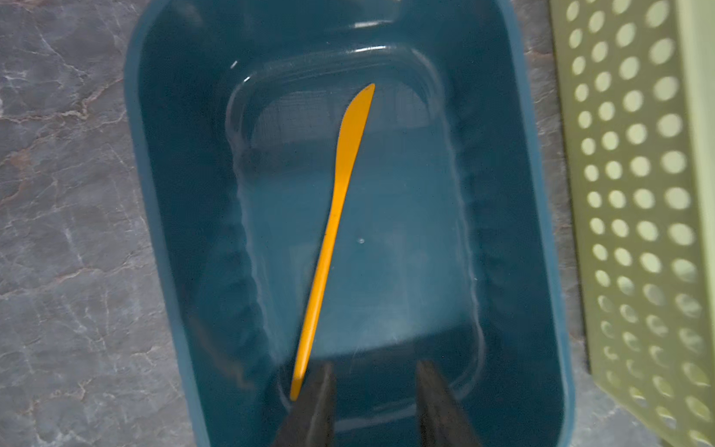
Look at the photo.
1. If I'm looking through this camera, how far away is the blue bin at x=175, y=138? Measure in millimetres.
Looks like 138 mm.
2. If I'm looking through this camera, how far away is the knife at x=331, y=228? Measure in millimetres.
Looks like 182 mm.
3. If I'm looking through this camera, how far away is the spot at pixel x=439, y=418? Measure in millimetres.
Looks like 69 mm.
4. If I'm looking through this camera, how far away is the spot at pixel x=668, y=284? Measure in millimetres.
Looks like 129 mm.
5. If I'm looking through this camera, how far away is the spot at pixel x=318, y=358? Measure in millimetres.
Looks like 190 mm.
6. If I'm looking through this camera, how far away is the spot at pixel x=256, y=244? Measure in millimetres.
Looks like 183 mm.
